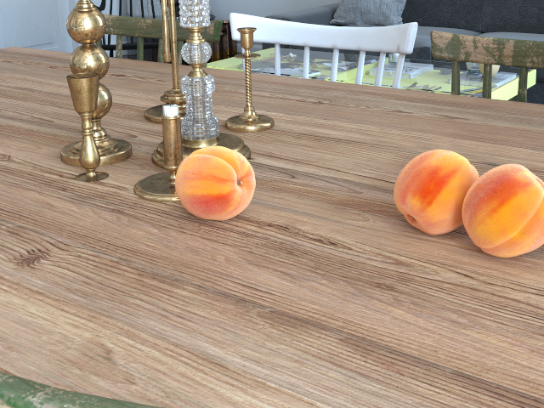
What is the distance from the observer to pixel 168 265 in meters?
0.73

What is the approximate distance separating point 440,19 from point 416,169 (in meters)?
4.23

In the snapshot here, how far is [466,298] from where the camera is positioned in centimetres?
66

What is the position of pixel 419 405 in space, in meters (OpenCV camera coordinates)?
(0.10, 0.13, 0.52)

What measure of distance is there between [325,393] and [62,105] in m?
1.01

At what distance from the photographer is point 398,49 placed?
4.74 feet

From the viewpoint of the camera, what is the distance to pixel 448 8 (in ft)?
15.4

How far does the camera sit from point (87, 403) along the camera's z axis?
358 millimetres

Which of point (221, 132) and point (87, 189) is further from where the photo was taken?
point (221, 132)

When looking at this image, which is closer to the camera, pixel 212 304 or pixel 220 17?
pixel 212 304

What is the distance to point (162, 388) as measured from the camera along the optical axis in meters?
0.54

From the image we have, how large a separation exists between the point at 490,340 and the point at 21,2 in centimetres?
554

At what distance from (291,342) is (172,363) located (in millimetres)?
92

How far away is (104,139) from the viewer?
1054 millimetres

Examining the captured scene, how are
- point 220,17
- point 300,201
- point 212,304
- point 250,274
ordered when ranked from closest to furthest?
point 212,304 < point 250,274 < point 300,201 < point 220,17

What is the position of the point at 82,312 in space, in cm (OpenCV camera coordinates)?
(-16, 9, 64)

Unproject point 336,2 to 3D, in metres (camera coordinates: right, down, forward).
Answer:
(0.50, -1.55, 5.63)

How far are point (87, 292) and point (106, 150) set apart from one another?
0.41 metres

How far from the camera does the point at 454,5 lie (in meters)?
4.67

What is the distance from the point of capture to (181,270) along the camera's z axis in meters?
0.72

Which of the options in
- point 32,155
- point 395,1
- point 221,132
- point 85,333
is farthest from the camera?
point 395,1

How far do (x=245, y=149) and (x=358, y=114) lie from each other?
0.29m

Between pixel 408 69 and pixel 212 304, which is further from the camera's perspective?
pixel 408 69
